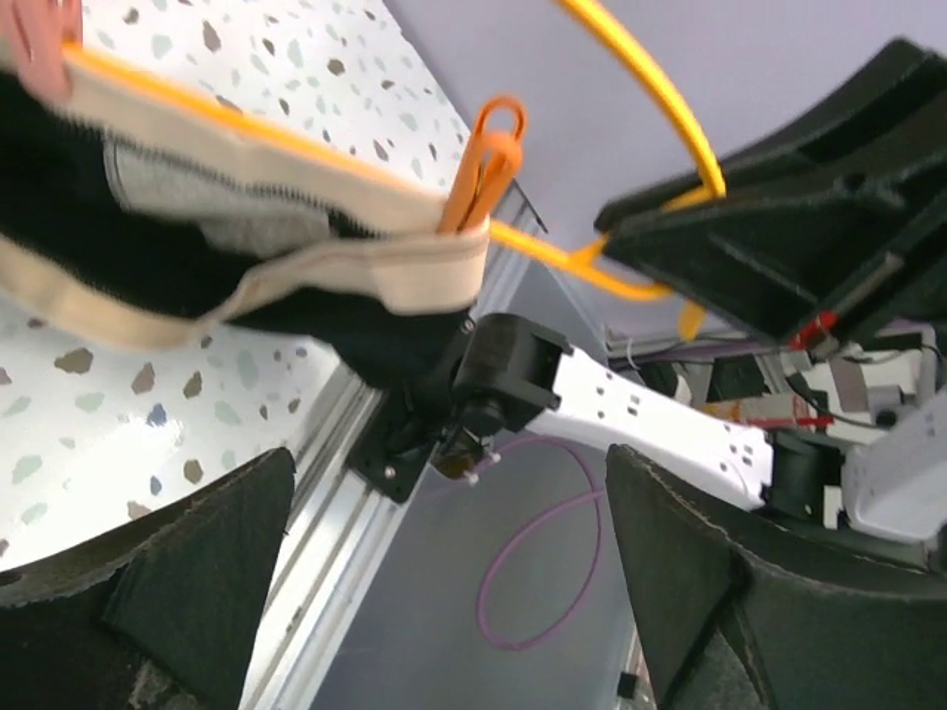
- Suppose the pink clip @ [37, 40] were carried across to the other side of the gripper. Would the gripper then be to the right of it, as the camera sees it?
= no
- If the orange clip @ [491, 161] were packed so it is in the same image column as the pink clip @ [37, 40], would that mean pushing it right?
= no
